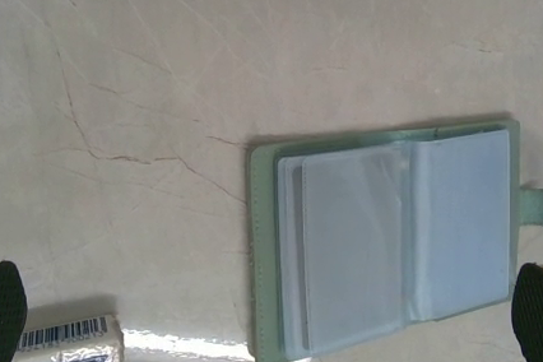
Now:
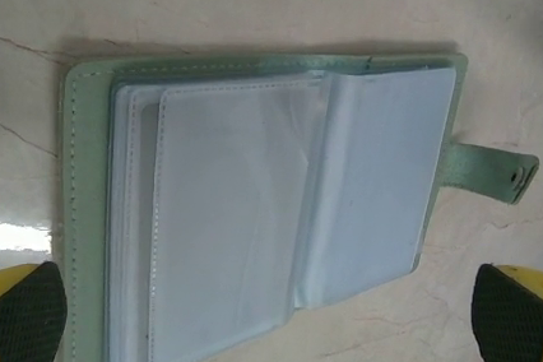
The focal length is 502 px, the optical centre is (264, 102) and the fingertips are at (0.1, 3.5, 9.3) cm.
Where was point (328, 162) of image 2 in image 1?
[417, 203]
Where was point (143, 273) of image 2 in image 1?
[301, 277]
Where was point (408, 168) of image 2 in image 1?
[484, 208]
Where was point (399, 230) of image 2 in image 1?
[488, 258]
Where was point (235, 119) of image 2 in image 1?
[347, 174]
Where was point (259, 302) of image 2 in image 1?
[381, 307]
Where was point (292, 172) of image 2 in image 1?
[391, 209]
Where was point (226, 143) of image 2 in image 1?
[343, 190]
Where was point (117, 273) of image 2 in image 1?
[285, 277]
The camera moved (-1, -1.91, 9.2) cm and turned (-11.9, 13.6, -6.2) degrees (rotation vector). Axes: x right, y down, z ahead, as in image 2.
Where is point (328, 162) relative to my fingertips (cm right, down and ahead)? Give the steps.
Match in image 1: (417, 203)
Lens distortion: small
Corrected for the turn = (417, 203) rotated by (11.9, -13.6, 6.2) degrees = (286, 104)
Parallax in y = 104 − 162 = -58 px
Pixels from centre = 104 − 102 = 2 px
Depth = (focal length × move down − pixels from centre × move ahead) ÷ parallax = (502 × (-1.91) − 2 × 9.2) ÷ (-58) = (-958.82 − 18.4) ÷ (-58) = -977.22 ÷ (-58) = 16.8 cm
Right of the camera = (x − centre x) × depth ÷ focal length = (328 − 264) × 16.8 ÷ 502 = 2.1 cm
Down from the camera = (y − centre y) × depth ÷ focal length = (162 − 102) × 16.8 ÷ 502 = 2.0 cm
Offset = (right, down, depth) − fingertips = (2.1, 2.0, 16.8) − (0.1, 3.5, 9.3) = (2.0, -1.5, 7.5) cm
Between the fingers? no
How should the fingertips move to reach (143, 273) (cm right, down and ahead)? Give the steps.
Match in image 1: (301, 277)
Lens distortion: small
Corrected for the turn = (301, 277) rotated by (11.9, -13.6, 6.2) degrees = (169, 164)
Parallax in y = 164 − 273 = -109 px
Pixels from centre = 164 − 102 = 62 px
Depth = (focal length × move down − pixels from centre × move ahead) ÷ parallax = (502 × (-1.91) − 62 × 9.2) ÷ (-109) = (-958.82 − 570.4) ÷ (-109) = -1529.22 ÷ (-109) = 14.0 cm
Right of the camera = (x − centre x) × depth ÷ focal length = (143 − 264) × 14.0 ÷ 502 = -3.4 cm
Down from the camera = (y − centre y) × depth ÷ focal length = (273 − 102) × 14.0 ÷ 502 = 4.8 cm
Offset = (right, down, depth) − fingertips = (-3.4, 4.8, 14.0) − (0.1, 3.5, 9.3) = (-3.5, 1.3, 4.7) cm
Between the fingers? no
